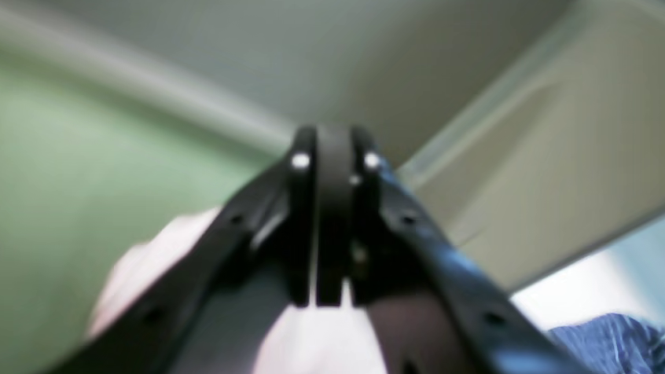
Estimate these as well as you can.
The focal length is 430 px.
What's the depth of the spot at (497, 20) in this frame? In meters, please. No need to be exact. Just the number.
0.59

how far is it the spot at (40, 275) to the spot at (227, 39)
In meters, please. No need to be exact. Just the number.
0.36

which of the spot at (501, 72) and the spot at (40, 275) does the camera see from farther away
spot at (501, 72)

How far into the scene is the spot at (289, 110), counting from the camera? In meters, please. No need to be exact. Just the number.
0.65

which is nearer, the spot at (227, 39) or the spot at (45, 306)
spot at (45, 306)

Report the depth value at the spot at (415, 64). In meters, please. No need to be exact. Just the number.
0.62

